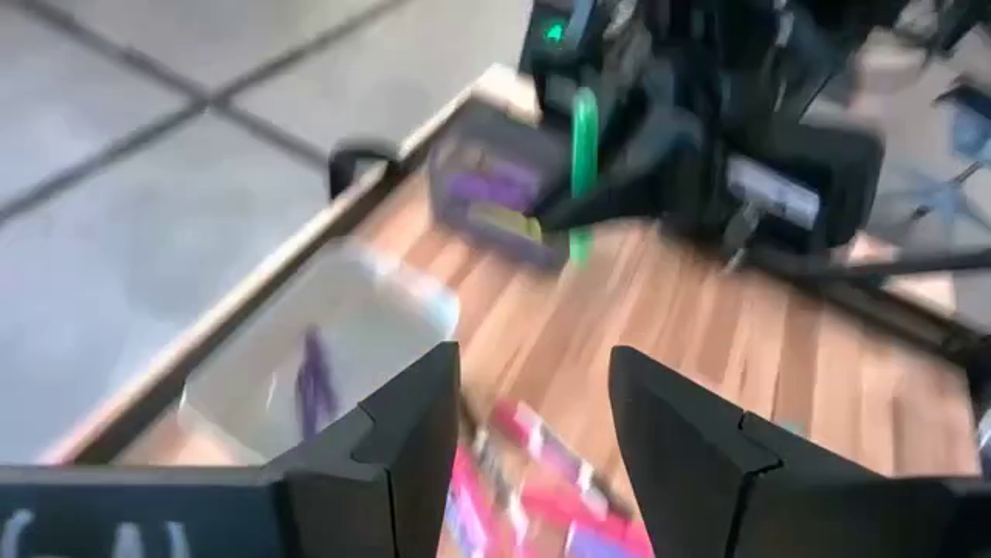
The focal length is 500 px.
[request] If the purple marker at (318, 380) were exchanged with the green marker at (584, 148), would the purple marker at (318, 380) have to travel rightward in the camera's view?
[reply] yes
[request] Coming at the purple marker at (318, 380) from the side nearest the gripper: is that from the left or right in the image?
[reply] right
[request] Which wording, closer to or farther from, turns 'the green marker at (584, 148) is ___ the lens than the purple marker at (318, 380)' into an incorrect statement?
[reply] farther from
